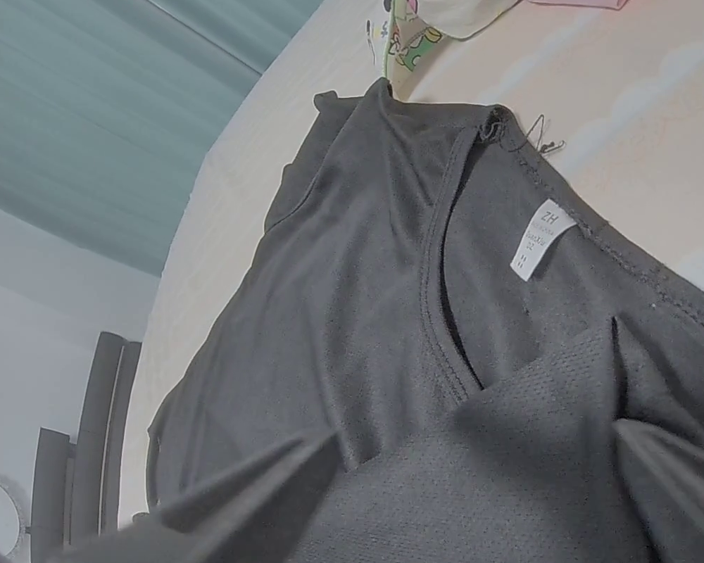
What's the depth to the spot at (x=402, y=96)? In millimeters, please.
Measured from the camera, the spot at (x=402, y=96) is 267 mm away.

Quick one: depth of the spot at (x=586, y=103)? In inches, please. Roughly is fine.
The spot at (x=586, y=103) sits 5 in from the camera.

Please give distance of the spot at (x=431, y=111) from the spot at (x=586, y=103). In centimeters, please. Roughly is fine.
The vector from the spot at (x=431, y=111) to the spot at (x=586, y=103) has a length of 9 cm.

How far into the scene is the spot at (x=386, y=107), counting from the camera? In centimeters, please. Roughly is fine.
In this image, the depth of the spot at (x=386, y=107) is roughly 21 cm.

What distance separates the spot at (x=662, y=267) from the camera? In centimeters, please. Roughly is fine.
The z-distance from the camera to the spot at (x=662, y=267) is 9 cm.

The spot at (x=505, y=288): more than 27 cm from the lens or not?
no

